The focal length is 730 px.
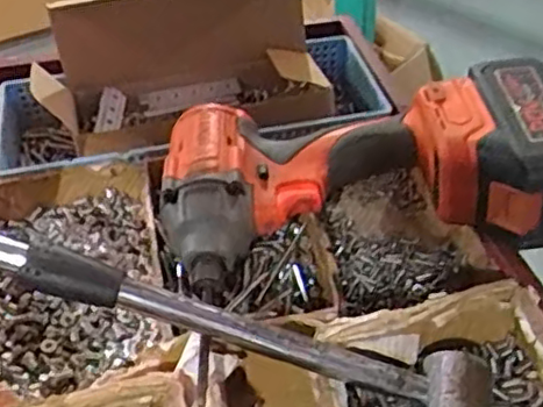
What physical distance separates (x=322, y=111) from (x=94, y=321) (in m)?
0.230

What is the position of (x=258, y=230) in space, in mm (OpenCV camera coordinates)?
(-8, 16, 442)

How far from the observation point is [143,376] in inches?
15.21

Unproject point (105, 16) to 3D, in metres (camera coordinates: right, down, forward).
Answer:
(-0.138, -0.155, 0.614)

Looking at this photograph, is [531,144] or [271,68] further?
[271,68]

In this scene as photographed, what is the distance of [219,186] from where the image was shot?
432 mm

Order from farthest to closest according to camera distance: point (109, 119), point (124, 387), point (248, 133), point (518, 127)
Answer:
point (109, 119) > point (248, 133) > point (518, 127) > point (124, 387)

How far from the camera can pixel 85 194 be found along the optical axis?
0.539m

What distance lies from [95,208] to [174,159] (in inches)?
4.27

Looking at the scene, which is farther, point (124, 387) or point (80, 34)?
point (80, 34)

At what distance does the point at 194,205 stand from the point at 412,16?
1.905 metres

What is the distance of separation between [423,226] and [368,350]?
0.173 m

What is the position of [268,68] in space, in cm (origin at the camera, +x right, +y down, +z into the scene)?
(-0.3, -11.6, 63.1)

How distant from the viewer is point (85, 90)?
603 millimetres

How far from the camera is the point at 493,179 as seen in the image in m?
0.413

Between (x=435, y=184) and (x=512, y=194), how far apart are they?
0.053 m

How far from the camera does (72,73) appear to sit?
1.975 ft

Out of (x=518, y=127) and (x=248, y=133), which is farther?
(x=248, y=133)

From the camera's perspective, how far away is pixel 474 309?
0.412 meters

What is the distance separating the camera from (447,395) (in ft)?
1.219

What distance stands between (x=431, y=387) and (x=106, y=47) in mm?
398

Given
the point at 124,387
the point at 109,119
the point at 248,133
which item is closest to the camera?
the point at 124,387

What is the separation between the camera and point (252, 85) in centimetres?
63.5
